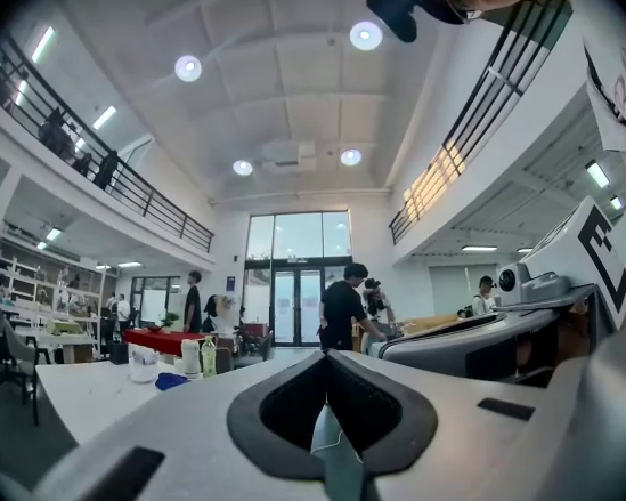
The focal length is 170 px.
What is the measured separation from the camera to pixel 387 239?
491.2 cm

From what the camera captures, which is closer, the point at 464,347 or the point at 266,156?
the point at 464,347

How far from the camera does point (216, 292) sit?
4.79 m

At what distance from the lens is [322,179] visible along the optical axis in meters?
5.42

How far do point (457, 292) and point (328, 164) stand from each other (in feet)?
18.23

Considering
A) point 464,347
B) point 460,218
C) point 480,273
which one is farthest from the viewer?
point 480,273

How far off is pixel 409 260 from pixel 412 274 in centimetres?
41.3

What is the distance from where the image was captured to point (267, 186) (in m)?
5.56

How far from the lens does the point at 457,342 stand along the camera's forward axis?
0.209ft

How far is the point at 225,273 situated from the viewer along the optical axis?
5004 mm

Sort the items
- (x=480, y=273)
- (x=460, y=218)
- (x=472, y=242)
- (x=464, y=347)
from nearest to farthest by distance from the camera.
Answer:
(x=464, y=347), (x=460, y=218), (x=472, y=242), (x=480, y=273)

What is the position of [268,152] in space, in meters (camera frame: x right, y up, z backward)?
(-1.182, 2.612, -4.247)

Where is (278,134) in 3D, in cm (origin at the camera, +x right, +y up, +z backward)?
(-89.6, 302.7, -404.6)

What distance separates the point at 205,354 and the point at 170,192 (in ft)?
15.62

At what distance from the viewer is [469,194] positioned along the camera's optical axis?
1.93 metres

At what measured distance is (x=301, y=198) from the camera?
5544 millimetres

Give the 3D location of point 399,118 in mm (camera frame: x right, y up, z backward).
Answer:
(2068, 3295, -3428)

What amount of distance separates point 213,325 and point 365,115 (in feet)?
22.37

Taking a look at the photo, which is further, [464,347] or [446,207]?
[446,207]

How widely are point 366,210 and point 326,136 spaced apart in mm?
2470

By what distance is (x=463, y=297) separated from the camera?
13.438 feet

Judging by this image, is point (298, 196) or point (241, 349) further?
point (298, 196)

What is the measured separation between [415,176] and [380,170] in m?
1.71
